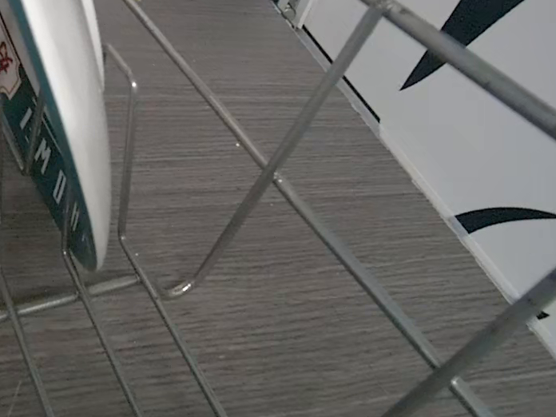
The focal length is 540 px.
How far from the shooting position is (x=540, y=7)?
0.370 m

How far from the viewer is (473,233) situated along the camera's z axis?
1.341 ft

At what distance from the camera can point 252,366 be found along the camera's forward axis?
21.5 cm

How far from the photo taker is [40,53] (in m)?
0.090

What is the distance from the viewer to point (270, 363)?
8.66 inches
